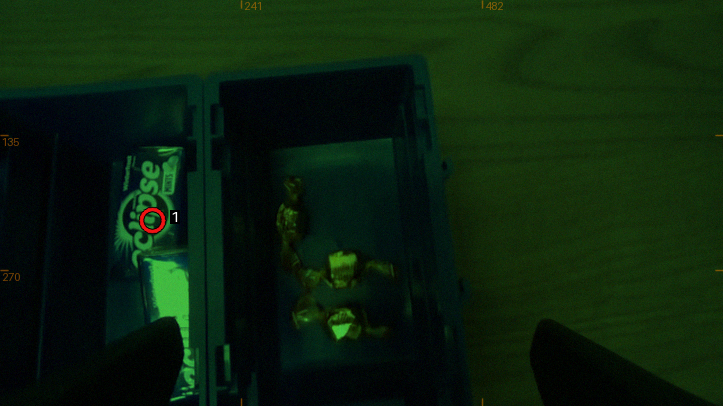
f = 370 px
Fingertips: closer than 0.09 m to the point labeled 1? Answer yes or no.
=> no
